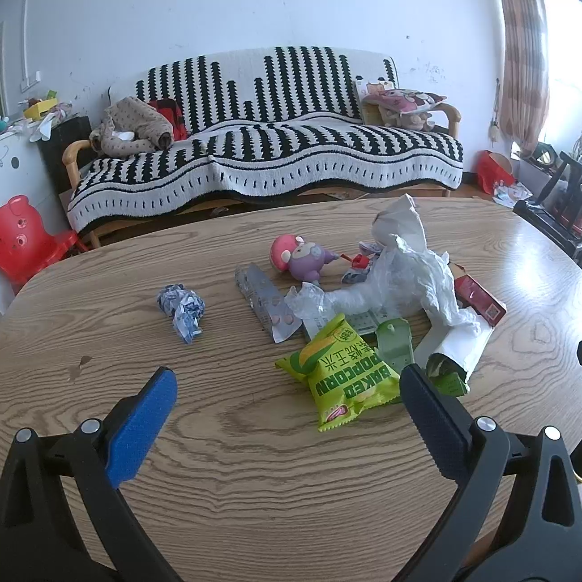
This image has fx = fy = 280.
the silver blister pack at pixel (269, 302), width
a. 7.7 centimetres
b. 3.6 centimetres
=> b
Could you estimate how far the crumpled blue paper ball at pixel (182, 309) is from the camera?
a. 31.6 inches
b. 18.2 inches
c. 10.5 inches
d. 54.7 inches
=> c
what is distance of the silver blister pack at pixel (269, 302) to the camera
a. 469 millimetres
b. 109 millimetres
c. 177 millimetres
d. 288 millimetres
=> d
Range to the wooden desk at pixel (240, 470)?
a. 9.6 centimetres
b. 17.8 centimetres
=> b
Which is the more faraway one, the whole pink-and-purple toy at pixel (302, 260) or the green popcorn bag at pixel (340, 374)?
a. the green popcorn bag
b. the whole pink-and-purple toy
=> b
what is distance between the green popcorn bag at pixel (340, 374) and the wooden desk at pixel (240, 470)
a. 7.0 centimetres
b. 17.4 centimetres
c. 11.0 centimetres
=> c
